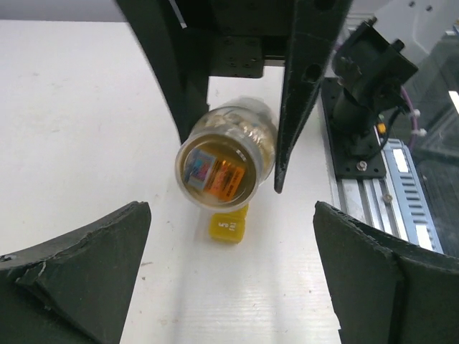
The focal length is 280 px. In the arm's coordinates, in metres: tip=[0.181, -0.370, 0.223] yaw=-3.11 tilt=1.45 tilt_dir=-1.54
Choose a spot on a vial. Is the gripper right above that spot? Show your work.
Vial: at (226, 161)
Where the gripper would land: (229, 208)
Gap right in the image ≈ -0.001 m
Gap up in the image ≈ 0.007 m
Image right, in the arm's axes = (cos(yaw), sin(yaw)) = (cos(-3.11), sin(-3.11)) = (-1.000, -0.032)
Image up, in the arm's axes = (-sin(yaw), cos(yaw)) = (0.032, -1.000)
Move = gap right · image right + gap up · image up = -0.001 · (-1.000, -0.032) + 0.007 · (0.032, -1.000) = (0.001, -0.007) m
Goal = tip + move = (0.181, -0.370) + (0.001, -0.007) = (0.182, -0.377) m
Distance to move = √(0.001² + (-0.007)²) = 0.007 m
Lined up (within 0.02 m)? 0.007 < 0.02, so yes
